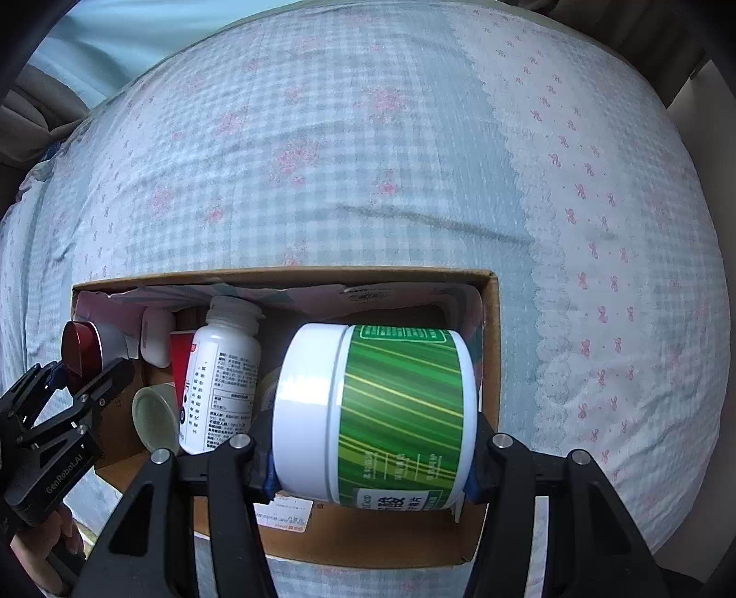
Where along the depth axis is the open cardboard box at <491, 358>, counting from the camera? Roughly is fine.
The open cardboard box at <491, 358> lies at roughly 11cm from the camera.
What is the distance between the camera and the spot at pixel <307, 536>? Roughly is fine.
Relative to the camera, the spot at pixel <307, 536> sits at a depth of 13cm.
Nearer to camera: the spot at pixel <327, 527>, or the pale blue checked sheet at <368, 162>?
Between the spot at pixel <327, 527> and the pale blue checked sheet at <368, 162>, the one that comes first in depth is the spot at pixel <327, 527>.
From where the camera is, is the spot at pixel <542, 425> the more distant one compared to the spot at pixel <214, 122>? (Y/N)
N.
Is the spot at pixel <152, 351> more distant from the camera than 10cm? (Y/N)
Y.
Please compute the straight-line distance between the open cardboard box at <491, 358> and the pale blue checked sheet at <368, 162>. Roughly is fine.
The actual distance between the open cardboard box at <491, 358> and the pale blue checked sheet at <368, 162> is close to 19cm.
Quick one: depth of the spot at pixel <561, 299>? Roughly is fine.
In this image, the depth of the spot at pixel <561, 299> is roughly 20cm.
